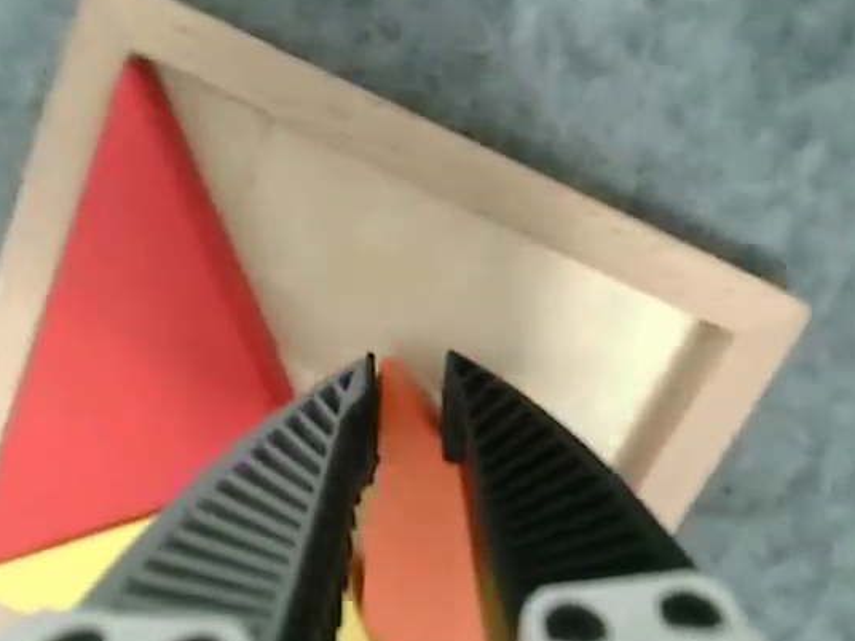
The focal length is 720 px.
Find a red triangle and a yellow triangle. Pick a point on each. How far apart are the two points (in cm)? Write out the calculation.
Red triangle: at (155, 365), depth ~ 11.7 cm
Yellow triangle: at (51, 578), depth ~ 13.2 cm
Difference across the image ~ 4.7 cm
Depth difference = 13.2 - 11.7 = 1.5 cm
Distance = sqrt(difference across the image**2 + depth difference**2) = sqrt(4.7**2 + 1.5**2) = 4.9 cm
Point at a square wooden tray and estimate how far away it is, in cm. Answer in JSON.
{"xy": [388, 235], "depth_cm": 11.3}
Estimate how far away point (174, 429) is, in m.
0.121
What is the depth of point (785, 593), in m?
0.131
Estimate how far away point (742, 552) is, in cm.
12.9
